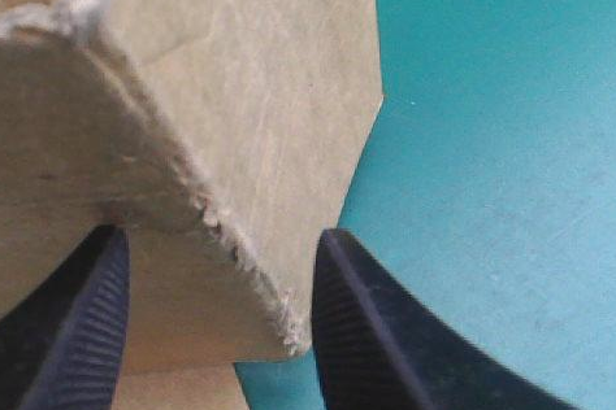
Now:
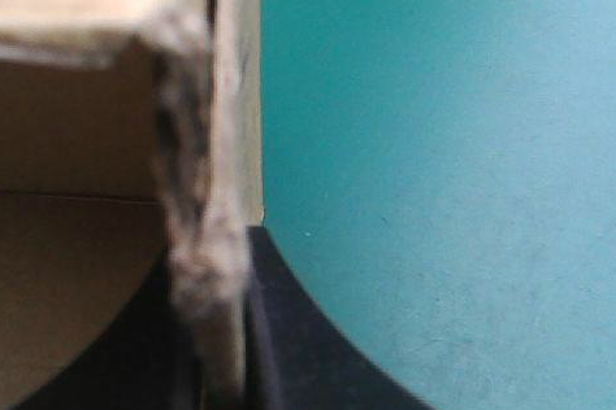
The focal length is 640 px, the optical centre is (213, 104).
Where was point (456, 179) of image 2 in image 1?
[562, 114]
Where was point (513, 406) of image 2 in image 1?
[534, 282]
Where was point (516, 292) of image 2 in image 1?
[574, 209]
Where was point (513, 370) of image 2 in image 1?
[546, 259]
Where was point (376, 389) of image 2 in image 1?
on the gripper
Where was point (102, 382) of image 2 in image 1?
on the gripper
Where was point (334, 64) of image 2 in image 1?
out of view
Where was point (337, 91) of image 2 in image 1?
[488, 14]
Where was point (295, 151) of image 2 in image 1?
[432, 48]
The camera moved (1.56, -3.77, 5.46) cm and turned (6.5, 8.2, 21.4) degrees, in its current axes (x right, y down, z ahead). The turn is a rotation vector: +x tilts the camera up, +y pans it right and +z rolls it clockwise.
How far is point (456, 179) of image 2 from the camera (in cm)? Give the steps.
In image 1: (562, 114)
Lens distortion: small
With the camera's turn undone = (562, 114) rotated by (-6.5, -8.2, -21.4) degrees = (446, 79)
Shift in y = 79 - 179 = -100 px
Pixels from centre = 79 - 104 = -25 px
Depth = (focal length * move down - pixels from centre * move ahead) / shift = (640 * (-3.77) - (-25) * 5.46) / (-100) = (-2412.8 - (-136.5)) / (-100) = -2276.3 / (-100) = 22.8 cm
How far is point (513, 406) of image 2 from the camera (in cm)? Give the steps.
In image 1: (534, 282)
Lens distortion: small
With the camera's turn undone = (534, 282) rotated by (-6.5, -8.2, -21.4) degrees = (488, 237)
Shift in y = 237 - 406 = -169 px
Pixels from centre = 237 - 104 = 133 px
Depth = (focal length * move down - pixels from centre * move ahead) / shift = (640 * (-3.77) - 133 * 5.46) / (-169) = (-2412.8 - 726.18) / (-169) = -3138.98 / (-169) = 18.6 cm
